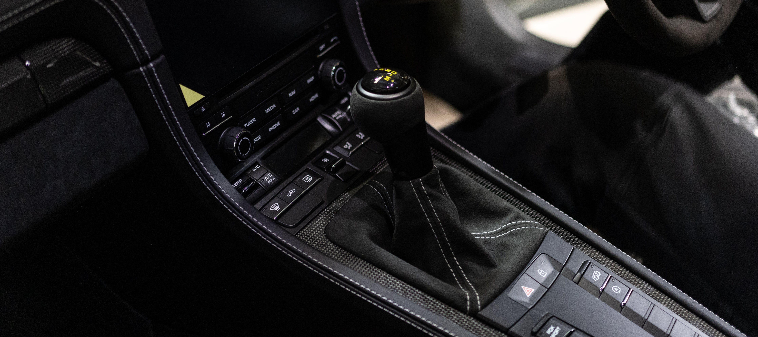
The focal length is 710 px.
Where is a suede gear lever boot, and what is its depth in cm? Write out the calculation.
Pixel: (439, 235)
Opposite edges: (338, 212), (530, 256)
Size in pixels = √((530 - 338)² + (256 - 212)²) = 197 px
Real size ≈ 16.7 cm
Depth = focal length · real size / size in pixels = 710 · 16.7 / 197 = 60.2 cm
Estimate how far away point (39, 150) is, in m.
0.50
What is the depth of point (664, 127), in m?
0.82
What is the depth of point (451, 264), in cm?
59.1
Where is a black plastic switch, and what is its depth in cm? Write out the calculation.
Pixel: (300, 210)
Opposite edges: (282, 224), (318, 197)
Size in pixels = √((318 - 282)² + (224 - 197)²) = 45 px
Real size ≈ 3.9 cm
Depth = focal length · real size / size in pixels = 710 · 3.9 / 45 = 61.5 cm
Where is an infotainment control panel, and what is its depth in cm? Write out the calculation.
Pixel: (290, 128)
Opposite edges: (255, 207), (336, 17)
Size in pixels = √((336 - 255)² + (207 - 17)²) = 207 px
Real size ≈ 19.2 cm
Depth = focal length · real size / size in pixels = 710 · 19.2 / 207 = 65.9 cm
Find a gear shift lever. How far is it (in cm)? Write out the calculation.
Pixel: (394, 120)
Opposite edges: (372, 70), (419, 177)
Size in pixels = √((419 - 372)² + (177 - 70)²) = 117 px
Real size ≈ 8.9 cm
Depth = focal length · real size / size in pixels = 710 · 8.9 / 117 = 54.0 cm
